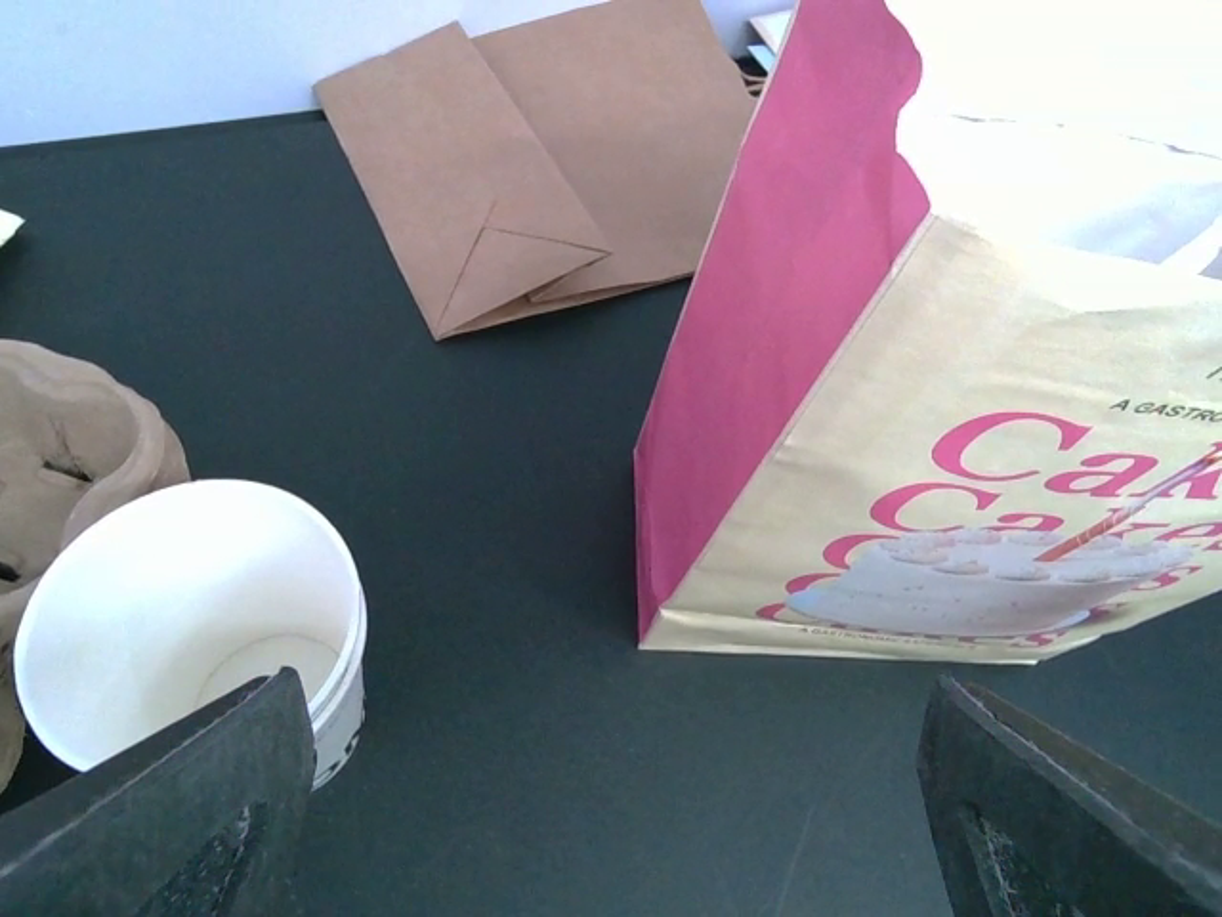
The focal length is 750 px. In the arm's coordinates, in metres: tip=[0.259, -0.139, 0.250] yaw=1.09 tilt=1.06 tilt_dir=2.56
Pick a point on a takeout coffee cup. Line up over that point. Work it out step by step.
Takeout coffee cup: pixel (214, 583)
Spot straight below the gripper: (515, 893)
Offset right in the picture ≈ -0.117 m
Offset up in the picture ≈ 0.087 m
Picture right, in the arm's axes = (cos(yaw), sin(yaw)) = (cos(1.09), sin(1.09)) = (0.462, 0.887)
Picture up, in the arm's axes = (-sin(yaw), cos(yaw)) = (-0.887, 0.462)
Move = offset right × picture right + offset up × picture up = -0.117 × (0.462, 0.887) + 0.087 × (-0.887, 0.462) = (-0.131, -0.064) m
Target = tip + move = (0.259, -0.139) + (-0.131, -0.064) = (0.128, -0.203) m
Length of the move = √((-0.131)² + (-0.064)²) = 0.146 m
Already lined up (within 0.02 m)? 0.146 ≥ 0.02, so no
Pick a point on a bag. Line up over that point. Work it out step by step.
Bag: pixel (930, 434)
Spot straight below the gripper: (515, 893)
Offset right in the picture ≈ 0.079 m
Offset up in the picture ≈ 0.080 m
Picture right, in the arm's axes = (cos(yaw), sin(yaw)) = (cos(1.09), sin(1.09)) = (0.462, 0.887)
Picture up, in the arm's axes = (-sin(yaw), cos(yaw)) = (-0.887, 0.462)
Move = offset right × picture right + offset up × picture up = 0.079 × (0.462, 0.887) + 0.080 × (-0.887, 0.462) = (-0.034, 0.107) m
Target = tip + move = (0.259, -0.139) + (-0.034, 0.107) = (0.225, -0.032) m
Length of the move = √((-0.034)² + 0.107²) = 0.112 m
Already lined up (within 0.02 m)? 0.112 ≥ 0.02, so no
